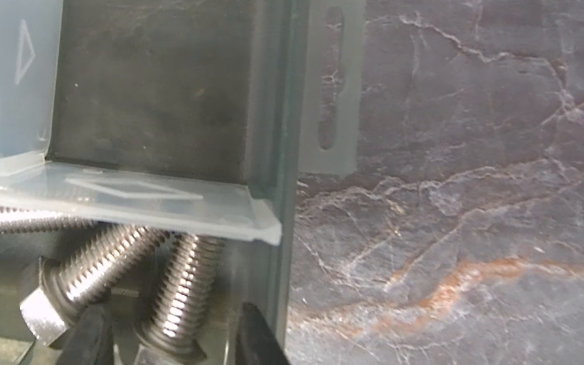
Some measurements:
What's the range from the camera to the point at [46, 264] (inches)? 5.0 inches
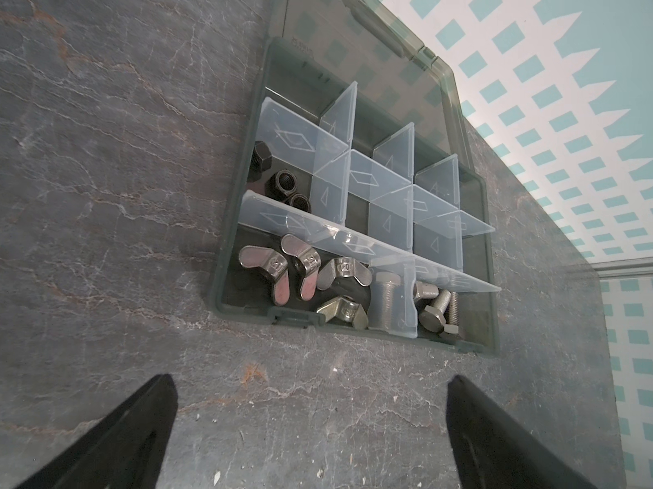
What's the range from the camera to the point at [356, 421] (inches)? 9.6 inches
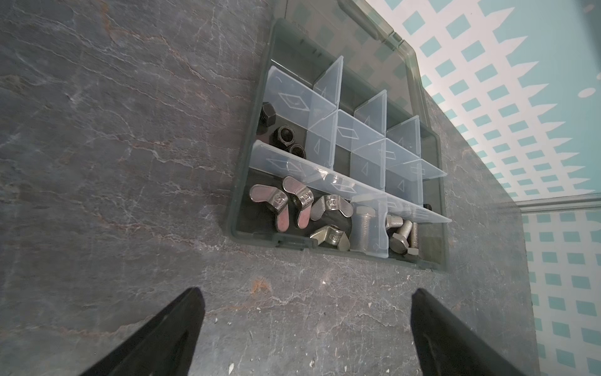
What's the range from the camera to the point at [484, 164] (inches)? 24.5 inches
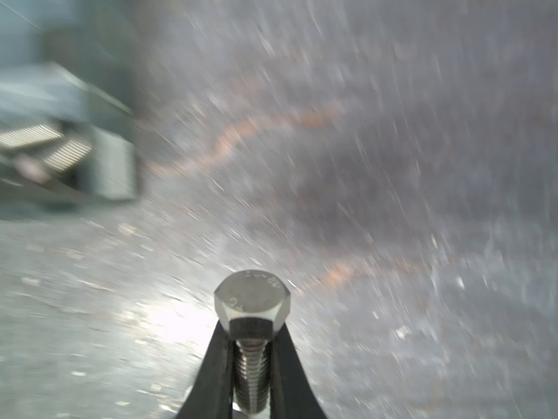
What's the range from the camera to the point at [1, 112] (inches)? 5.0 inches
